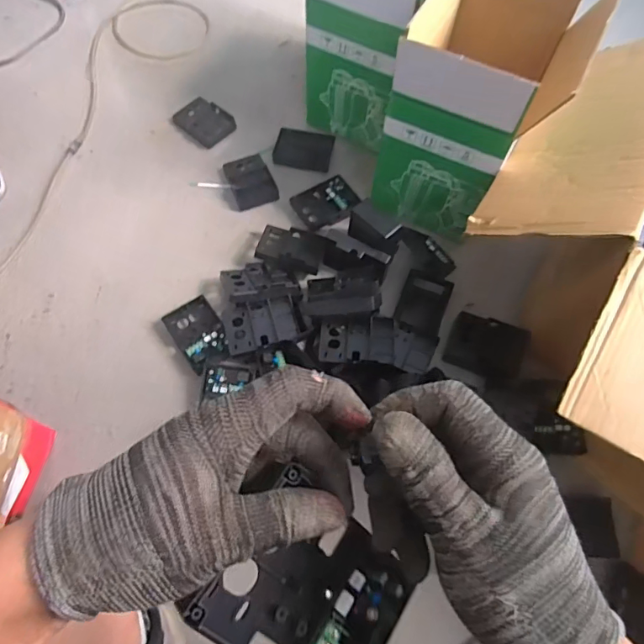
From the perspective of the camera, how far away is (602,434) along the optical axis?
18.83 inches

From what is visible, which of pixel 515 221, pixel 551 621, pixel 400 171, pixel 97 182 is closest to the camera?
pixel 551 621

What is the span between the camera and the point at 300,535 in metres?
0.23

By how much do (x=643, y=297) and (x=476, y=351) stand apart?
0.33 meters

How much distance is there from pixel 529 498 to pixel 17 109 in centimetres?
123.2

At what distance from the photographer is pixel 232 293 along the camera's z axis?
31.63 inches

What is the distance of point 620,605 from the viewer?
687 mm

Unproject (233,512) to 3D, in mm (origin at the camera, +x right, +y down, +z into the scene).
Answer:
(-40, 86, 216)

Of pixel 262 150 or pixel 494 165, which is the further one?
pixel 262 150

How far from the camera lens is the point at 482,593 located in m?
0.21

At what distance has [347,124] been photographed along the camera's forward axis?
1.01 meters

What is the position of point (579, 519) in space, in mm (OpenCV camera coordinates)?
(399, 307, 739)

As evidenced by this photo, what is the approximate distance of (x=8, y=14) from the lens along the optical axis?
3.801 ft

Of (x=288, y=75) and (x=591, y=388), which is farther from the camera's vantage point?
(x=288, y=75)

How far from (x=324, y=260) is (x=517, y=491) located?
2.349 ft

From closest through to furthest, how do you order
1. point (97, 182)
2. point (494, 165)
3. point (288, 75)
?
point (494, 165)
point (97, 182)
point (288, 75)

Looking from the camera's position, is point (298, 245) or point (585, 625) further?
point (298, 245)

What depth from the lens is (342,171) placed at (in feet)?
3.40

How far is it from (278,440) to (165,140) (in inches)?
38.72

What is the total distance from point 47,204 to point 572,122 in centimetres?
96.4

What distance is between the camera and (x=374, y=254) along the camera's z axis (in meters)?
0.86

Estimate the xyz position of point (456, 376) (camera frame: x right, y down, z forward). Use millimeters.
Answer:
(234, 94, 827)

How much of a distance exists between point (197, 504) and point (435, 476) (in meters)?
0.11
